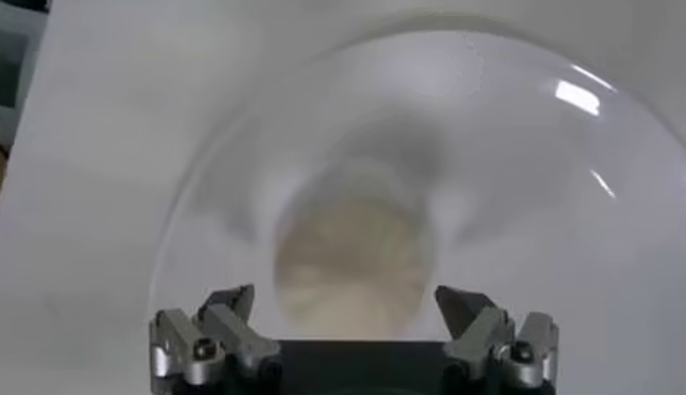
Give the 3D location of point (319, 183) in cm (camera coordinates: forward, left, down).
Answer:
(26.7, 1.3, -0.8)

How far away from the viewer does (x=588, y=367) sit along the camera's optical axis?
273 mm

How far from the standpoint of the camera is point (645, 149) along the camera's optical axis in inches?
10.74

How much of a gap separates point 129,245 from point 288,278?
91 mm

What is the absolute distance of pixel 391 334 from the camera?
26.9 cm

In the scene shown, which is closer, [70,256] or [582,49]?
[70,256]

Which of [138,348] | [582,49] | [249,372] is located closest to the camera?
[249,372]

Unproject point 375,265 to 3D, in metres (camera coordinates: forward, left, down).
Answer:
(0.268, -0.017, 0.037)

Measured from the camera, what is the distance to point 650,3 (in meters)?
0.30

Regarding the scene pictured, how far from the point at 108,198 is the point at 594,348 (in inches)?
11.16

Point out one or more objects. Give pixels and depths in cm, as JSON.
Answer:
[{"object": "steamer", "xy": [612, 189], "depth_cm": 27.8}, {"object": "plate", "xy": [553, 233], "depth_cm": 27.7}]

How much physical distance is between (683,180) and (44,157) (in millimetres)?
358

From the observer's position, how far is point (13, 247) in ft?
0.86

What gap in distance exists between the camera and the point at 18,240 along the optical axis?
26.3 centimetres

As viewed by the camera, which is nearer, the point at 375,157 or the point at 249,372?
the point at 249,372

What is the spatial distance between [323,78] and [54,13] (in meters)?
0.17

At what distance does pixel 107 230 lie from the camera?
0.27 m

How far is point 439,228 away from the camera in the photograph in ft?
0.90
